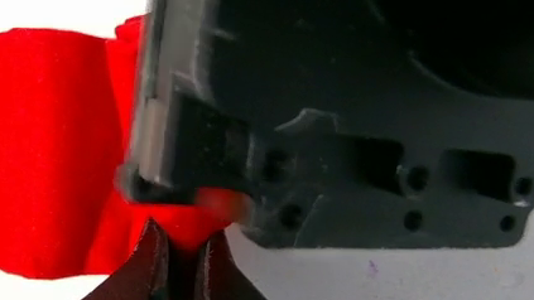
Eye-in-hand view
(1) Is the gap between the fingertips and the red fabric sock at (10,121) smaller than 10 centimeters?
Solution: yes
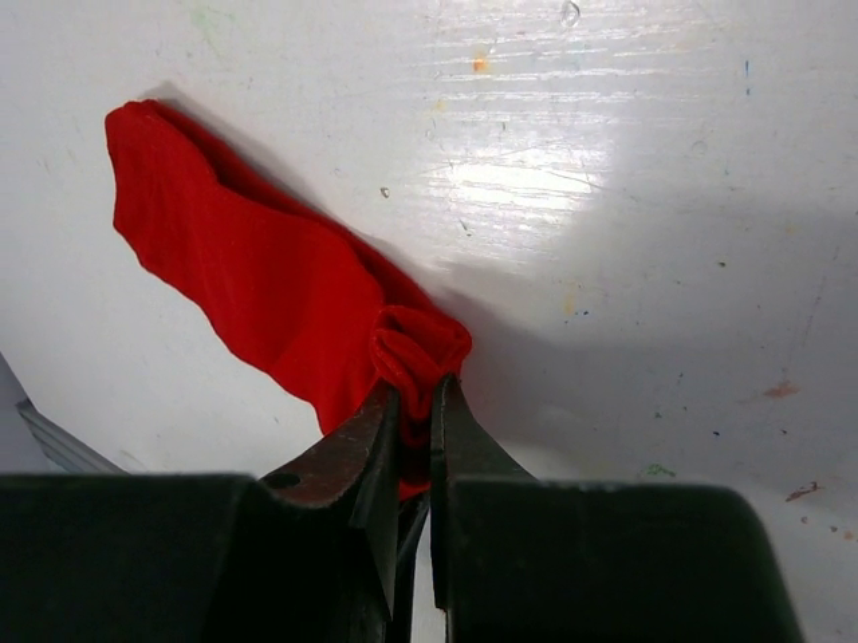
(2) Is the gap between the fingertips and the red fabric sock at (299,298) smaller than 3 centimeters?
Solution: no
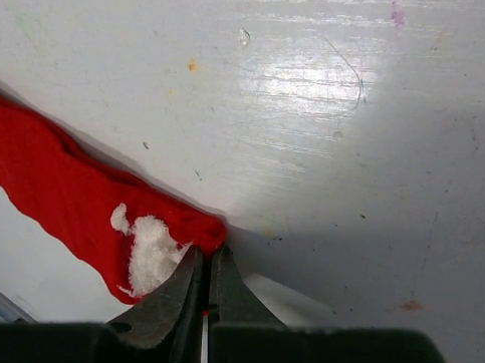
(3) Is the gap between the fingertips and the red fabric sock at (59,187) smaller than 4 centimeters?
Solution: no
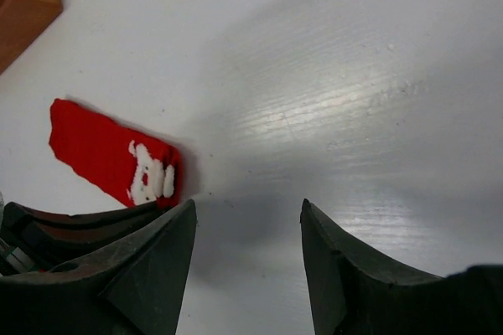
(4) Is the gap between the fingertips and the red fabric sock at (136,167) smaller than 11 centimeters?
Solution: no
